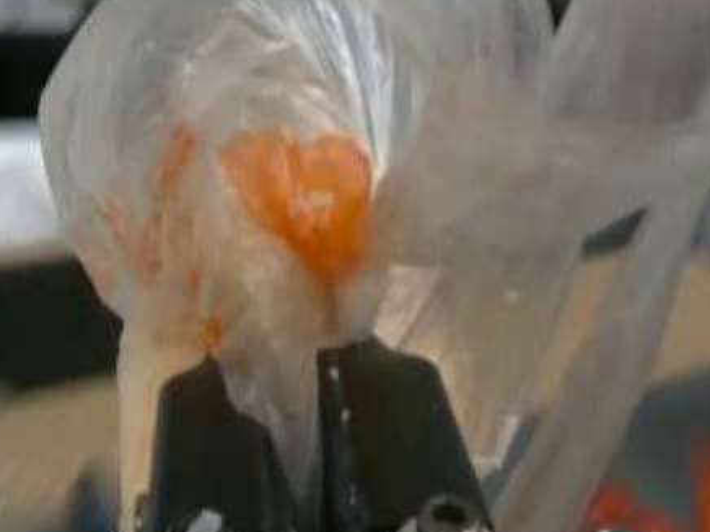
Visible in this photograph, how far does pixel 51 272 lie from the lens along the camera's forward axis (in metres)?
0.492

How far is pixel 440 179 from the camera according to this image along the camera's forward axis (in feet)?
0.472

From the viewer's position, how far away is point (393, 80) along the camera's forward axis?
14.8cm

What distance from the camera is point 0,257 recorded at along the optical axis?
47.6 centimetres

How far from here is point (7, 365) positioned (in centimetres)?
49.2

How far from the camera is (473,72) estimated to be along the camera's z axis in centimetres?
15.0

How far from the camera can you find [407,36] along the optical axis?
149 millimetres

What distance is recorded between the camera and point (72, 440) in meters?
0.471
